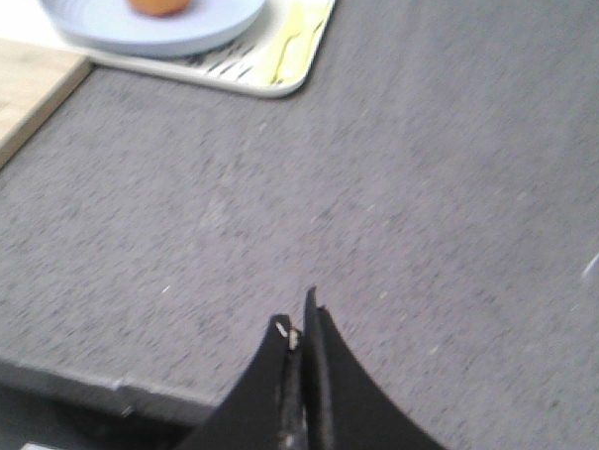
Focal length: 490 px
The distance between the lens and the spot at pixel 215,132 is 400 mm.
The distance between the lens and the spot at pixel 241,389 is 81 mm.
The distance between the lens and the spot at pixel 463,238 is 344 mm.
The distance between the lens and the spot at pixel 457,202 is 368 mm.
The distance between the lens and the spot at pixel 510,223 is 357 mm.
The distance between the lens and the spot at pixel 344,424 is 70 mm.
